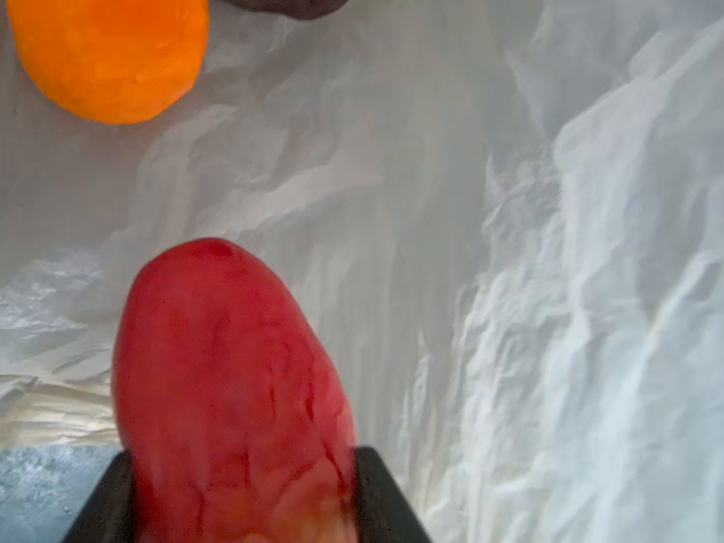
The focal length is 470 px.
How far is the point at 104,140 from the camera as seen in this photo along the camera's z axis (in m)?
0.14

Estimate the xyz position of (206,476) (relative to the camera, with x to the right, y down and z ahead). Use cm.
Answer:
(-2.7, 3.3, 7.8)

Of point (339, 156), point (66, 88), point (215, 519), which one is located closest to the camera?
point (215, 519)

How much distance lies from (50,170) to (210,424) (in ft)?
0.34

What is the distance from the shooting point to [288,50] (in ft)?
0.56

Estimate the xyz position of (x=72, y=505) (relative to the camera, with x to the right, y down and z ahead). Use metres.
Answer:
(-0.108, 0.083, 0.161)

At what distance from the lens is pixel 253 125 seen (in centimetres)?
16.8

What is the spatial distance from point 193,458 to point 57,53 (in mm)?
100

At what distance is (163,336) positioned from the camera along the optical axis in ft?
0.29

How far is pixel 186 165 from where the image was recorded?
157mm

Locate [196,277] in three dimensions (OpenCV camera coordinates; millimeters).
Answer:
(-34, 1, 92)

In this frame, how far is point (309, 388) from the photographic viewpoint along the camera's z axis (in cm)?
9.0

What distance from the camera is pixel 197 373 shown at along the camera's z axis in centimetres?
8.4

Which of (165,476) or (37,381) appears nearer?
(165,476)

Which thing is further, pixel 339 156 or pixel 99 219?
pixel 339 156

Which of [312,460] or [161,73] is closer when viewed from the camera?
[312,460]

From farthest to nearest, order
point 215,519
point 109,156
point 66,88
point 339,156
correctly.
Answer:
point 339,156
point 109,156
point 66,88
point 215,519

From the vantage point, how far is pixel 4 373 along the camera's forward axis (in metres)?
0.13

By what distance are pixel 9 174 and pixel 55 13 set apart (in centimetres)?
5.3

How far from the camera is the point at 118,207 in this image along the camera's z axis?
0.475ft

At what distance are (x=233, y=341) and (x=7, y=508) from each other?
0.14 metres

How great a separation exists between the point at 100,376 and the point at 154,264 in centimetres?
8.4

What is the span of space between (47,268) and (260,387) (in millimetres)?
100
